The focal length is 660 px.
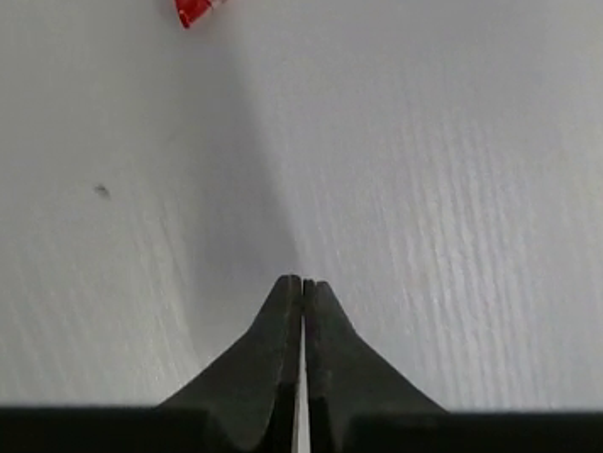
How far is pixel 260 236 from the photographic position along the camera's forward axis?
161 millimetres

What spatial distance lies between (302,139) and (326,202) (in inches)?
0.64

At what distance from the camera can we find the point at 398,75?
153 millimetres

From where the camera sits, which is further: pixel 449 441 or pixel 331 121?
pixel 331 121

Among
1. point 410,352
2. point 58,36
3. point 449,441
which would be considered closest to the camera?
point 449,441

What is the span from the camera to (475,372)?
0.563 ft

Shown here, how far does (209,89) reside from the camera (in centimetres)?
15.2

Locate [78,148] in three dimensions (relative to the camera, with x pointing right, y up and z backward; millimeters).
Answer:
(-52, 18, -155)

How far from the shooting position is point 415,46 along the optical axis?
0.497 ft

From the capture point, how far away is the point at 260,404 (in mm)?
80

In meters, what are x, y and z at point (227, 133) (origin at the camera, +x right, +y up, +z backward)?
(-0.017, 0.022, -0.155)

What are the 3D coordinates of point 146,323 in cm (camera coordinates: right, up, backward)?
(-3.8, -2.4, -16.5)

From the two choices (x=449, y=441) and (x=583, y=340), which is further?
(x=583, y=340)

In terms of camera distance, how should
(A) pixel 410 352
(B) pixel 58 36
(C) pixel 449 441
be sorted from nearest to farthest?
(C) pixel 449 441 < (B) pixel 58 36 < (A) pixel 410 352

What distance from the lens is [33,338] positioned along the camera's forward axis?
16.5 cm

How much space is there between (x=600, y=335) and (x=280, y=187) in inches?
3.63

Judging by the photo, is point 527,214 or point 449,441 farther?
point 527,214

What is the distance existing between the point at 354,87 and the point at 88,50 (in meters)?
0.061

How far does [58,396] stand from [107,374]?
1.4cm

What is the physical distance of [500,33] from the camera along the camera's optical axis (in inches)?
5.96

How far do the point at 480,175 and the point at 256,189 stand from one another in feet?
0.178

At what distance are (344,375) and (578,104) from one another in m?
0.102

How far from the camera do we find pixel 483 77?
0.504ft
